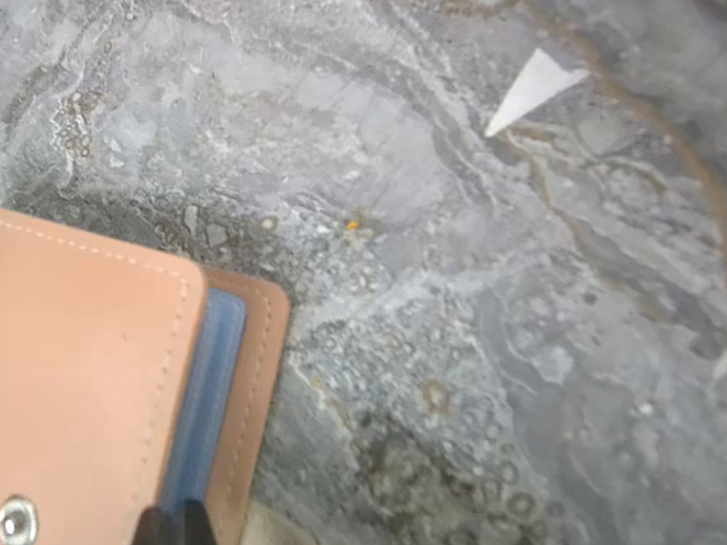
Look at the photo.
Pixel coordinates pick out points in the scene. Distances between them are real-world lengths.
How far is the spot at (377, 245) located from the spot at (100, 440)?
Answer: 6.6 cm
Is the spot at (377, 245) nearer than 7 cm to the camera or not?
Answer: No
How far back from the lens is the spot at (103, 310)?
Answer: 10.0 cm
